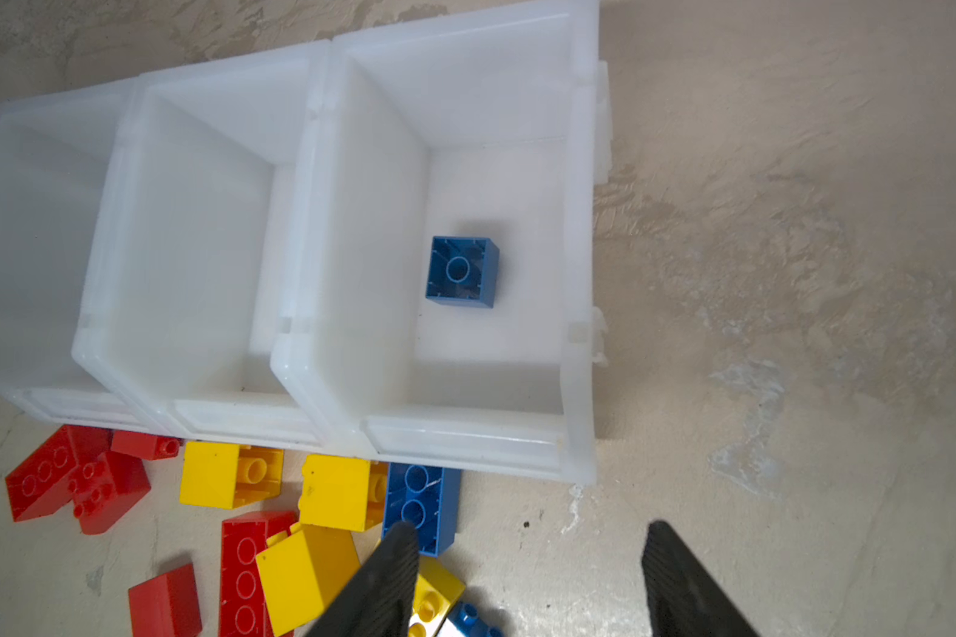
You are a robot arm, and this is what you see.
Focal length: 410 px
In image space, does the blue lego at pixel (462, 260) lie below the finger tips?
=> No.
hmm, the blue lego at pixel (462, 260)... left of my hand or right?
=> Left, that's it.
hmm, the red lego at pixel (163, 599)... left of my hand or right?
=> Left, that's it.
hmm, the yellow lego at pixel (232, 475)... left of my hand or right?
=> Left, that's it.
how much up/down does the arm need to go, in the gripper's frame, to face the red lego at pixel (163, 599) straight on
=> 164 mm down relative to the gripper axis.
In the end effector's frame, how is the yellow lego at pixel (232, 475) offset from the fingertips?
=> The gripper should go 167 mm left, 86 mm down and 103 mm forward.
